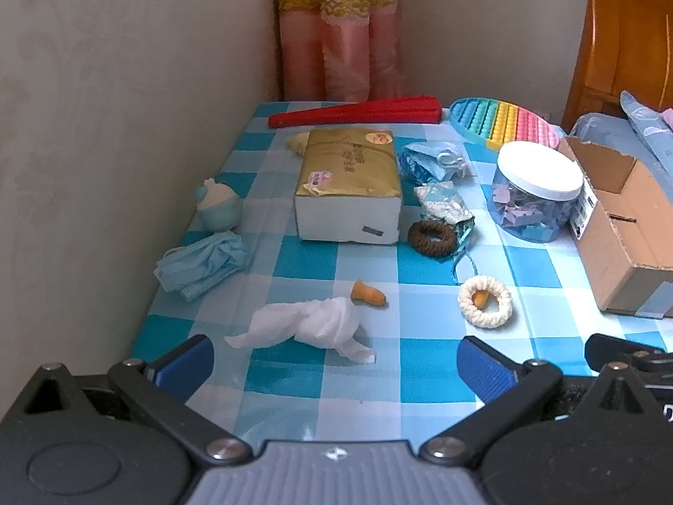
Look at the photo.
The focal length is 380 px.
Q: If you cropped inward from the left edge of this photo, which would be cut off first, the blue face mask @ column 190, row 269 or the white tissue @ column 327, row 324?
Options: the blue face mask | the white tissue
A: the blue face mask
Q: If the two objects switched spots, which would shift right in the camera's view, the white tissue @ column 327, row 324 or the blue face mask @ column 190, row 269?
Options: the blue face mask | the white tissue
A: the blue face mask
